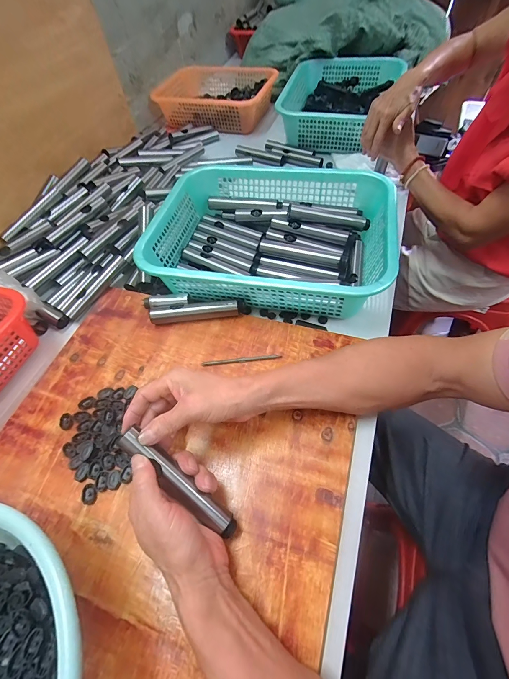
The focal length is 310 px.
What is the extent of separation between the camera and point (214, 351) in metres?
0.47

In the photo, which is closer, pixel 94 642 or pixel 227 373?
pixel 94 642

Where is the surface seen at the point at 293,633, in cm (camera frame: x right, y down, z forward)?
(3.6, 27.2, 28.3)

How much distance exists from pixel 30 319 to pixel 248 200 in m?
0.45

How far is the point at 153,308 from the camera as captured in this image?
49.4 centimetres

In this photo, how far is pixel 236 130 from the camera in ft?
2.89

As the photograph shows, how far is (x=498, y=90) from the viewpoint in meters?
0.57

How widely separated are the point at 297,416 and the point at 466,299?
598 mm

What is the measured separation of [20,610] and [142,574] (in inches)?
4.41

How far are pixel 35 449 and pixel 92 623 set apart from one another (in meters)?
0.21

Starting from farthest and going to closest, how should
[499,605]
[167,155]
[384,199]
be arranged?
[167,155]
[384,199]
[499,605]

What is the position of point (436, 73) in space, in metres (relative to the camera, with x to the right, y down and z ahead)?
(0.363, -0.531, 0.611)

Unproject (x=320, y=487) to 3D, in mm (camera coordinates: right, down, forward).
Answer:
(75, 169, 350)

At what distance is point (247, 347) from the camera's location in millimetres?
463

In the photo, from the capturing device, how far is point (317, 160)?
2.481ft

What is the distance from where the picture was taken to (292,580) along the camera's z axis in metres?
0.31

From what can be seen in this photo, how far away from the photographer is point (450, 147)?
2.832 feet

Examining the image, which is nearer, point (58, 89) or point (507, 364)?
point (507, 364)

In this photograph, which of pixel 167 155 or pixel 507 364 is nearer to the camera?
pixel 507 364

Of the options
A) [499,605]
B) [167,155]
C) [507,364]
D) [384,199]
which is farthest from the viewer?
[167,155]

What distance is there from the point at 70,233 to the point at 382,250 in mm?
558

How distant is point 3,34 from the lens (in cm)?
53.9

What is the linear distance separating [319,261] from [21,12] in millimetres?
700
